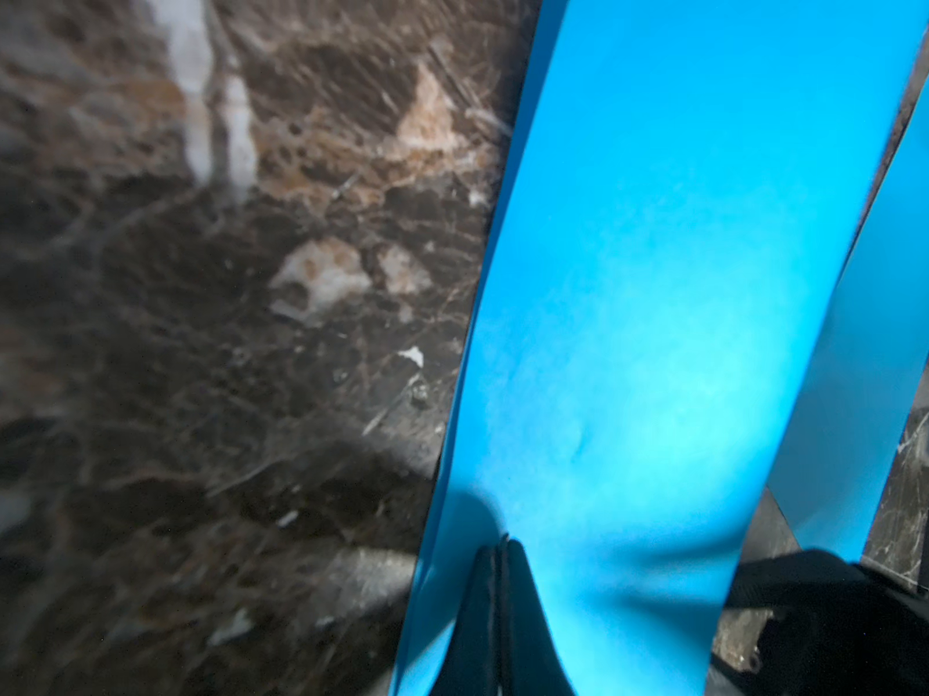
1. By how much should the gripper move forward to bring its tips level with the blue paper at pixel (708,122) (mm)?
Around 39 mm
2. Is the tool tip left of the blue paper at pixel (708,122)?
Yes
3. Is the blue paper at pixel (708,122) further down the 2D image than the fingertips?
No
